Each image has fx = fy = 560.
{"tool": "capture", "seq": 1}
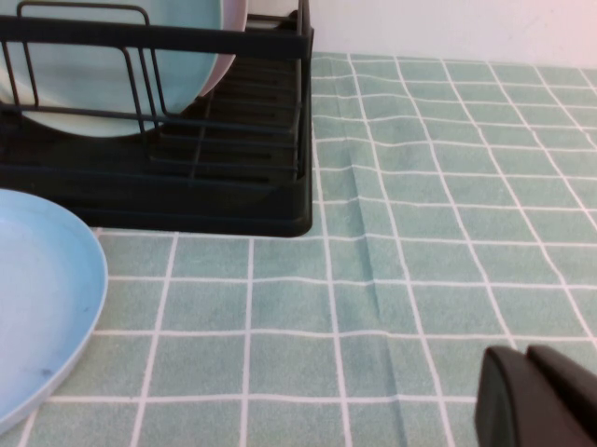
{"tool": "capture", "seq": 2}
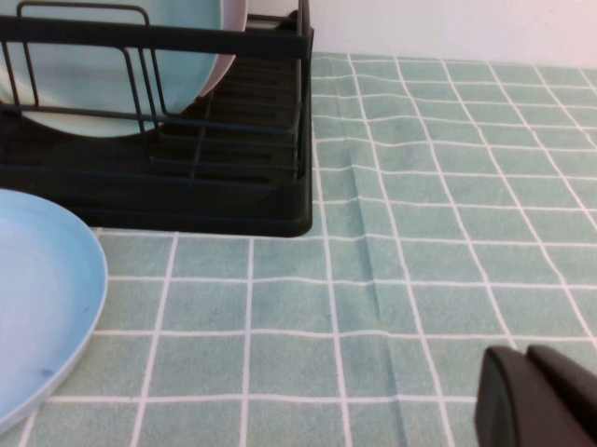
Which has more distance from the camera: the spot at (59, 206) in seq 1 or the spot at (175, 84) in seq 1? That's the spot at (175, 84) in seq 1.
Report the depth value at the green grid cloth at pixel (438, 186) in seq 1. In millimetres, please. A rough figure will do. Its depth is about 436 mm.
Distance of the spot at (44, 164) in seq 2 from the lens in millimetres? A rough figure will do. 393 mm, roughly.
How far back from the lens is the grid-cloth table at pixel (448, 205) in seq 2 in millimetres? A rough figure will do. 418 mm, roughly.
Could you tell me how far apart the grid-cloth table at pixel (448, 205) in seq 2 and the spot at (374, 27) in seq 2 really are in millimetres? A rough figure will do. Just about 271 mm.
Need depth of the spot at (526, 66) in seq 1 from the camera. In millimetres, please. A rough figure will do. That's 625 mm.
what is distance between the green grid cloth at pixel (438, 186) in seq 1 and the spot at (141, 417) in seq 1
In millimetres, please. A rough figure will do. roughly 277 mm
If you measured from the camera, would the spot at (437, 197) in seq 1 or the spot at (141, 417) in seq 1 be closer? The spot at (141, 417) in seq 1 is closest.
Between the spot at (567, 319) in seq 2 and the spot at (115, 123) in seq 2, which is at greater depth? The spot at (115, 123) in seq 2 sits farther back.
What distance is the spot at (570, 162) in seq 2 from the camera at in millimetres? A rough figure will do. It's about 481 mm away.
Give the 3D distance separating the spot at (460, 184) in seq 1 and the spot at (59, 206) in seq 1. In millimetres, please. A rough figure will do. Roughly 289 mm in a straight line.
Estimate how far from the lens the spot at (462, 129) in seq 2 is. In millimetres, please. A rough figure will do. Maybe 506 mm.
